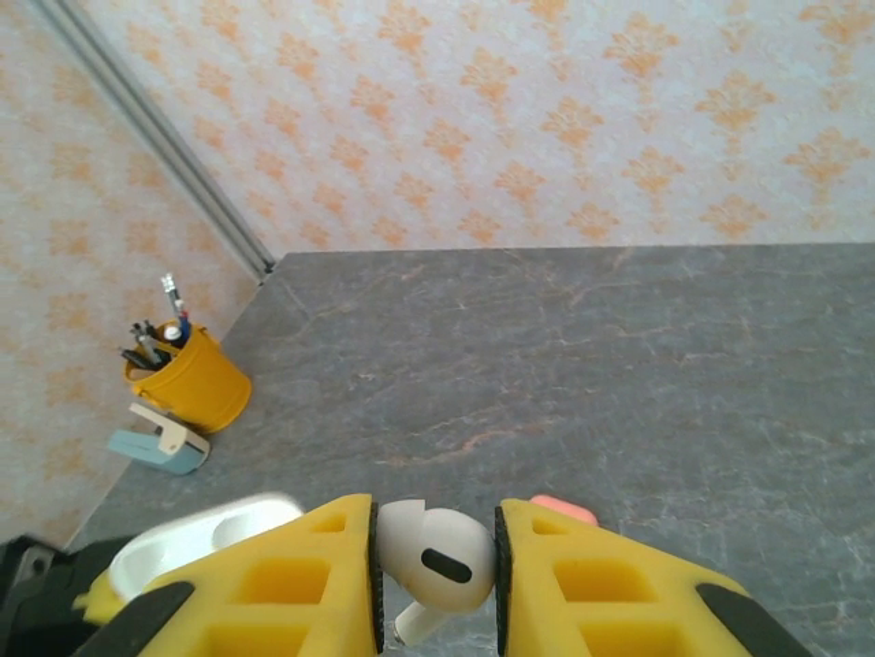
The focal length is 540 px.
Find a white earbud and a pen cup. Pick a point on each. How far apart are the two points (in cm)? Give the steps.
White earbud: pixel (435, 550), depth ≈ 8.4 cm
Pen cup: pixel (198, 386), depth ≈ 61.9 cm
Offset in the image plane ≈ 28.5 cm
Depth offset = 61.9 − 8.4 = 53.5 cm
Straight-line distance = √(offset in the image plane² + depth offset²) = √(28.5² + 53.5²) = 60.6 cm
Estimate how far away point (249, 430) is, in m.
0.641
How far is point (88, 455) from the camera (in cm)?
71.1
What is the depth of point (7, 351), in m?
0.628
